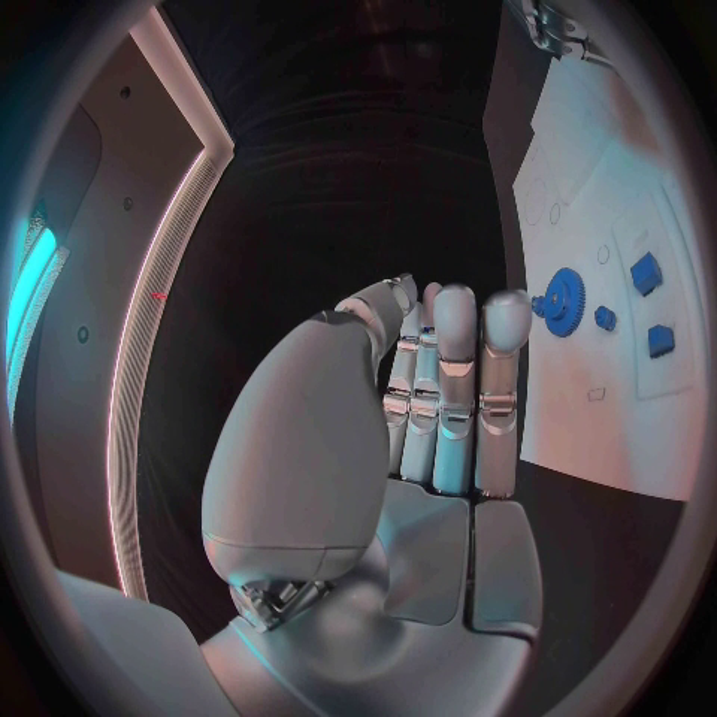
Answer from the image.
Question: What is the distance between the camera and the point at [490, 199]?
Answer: 23.6 inches

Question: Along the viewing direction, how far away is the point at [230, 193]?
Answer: 40.4 inches

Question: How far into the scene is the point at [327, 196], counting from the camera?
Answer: 30.2 inches

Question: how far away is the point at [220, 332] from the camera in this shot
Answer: 32.0 inches

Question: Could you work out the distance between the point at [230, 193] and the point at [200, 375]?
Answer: 38.8 inches

